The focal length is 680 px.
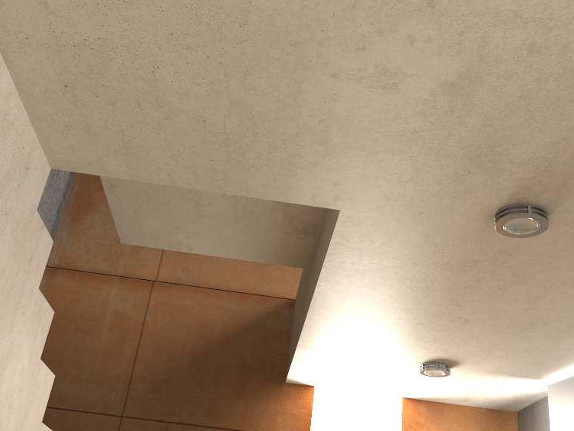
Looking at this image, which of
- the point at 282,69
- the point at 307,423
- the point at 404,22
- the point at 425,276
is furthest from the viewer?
the point at 307,423

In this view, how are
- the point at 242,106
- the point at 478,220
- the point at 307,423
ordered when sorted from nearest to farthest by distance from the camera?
the point at 242,106, the point at 478,220, the point at 307,423

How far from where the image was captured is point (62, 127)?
2.10 meters

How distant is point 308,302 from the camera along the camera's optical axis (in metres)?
3.38

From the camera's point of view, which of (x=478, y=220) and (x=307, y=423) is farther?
(x=307, y=423)

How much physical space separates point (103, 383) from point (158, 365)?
0.36 meters

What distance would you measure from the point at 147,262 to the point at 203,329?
0.69 meters

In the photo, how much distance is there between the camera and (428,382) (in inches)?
165

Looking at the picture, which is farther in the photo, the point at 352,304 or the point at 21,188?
the point at 352,304

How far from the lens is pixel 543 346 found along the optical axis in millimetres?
3369

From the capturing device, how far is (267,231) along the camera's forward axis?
326cm

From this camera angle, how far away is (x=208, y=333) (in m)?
4.69

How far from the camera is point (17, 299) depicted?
2216 mm

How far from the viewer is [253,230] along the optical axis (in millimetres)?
3270

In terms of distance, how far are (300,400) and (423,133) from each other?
302cm

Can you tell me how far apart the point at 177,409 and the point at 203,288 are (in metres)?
0.84

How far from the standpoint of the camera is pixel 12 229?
209 centimetres

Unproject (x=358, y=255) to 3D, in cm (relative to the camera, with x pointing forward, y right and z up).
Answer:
(267, 28, -16)

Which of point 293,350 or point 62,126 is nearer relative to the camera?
point 62,126

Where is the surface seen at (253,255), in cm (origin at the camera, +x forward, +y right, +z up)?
(353, -17, -21)

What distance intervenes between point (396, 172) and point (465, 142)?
26cm

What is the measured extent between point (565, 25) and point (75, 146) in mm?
1494

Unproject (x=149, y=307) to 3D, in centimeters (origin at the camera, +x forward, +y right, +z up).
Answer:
(474, -95, -63)
